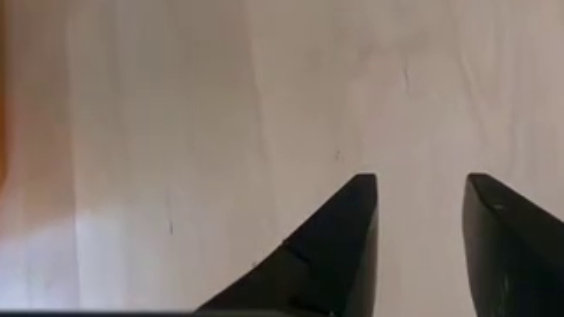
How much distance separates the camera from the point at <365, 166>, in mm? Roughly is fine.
230 mm

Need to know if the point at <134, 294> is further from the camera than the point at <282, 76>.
yes

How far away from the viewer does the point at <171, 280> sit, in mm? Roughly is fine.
292 mm

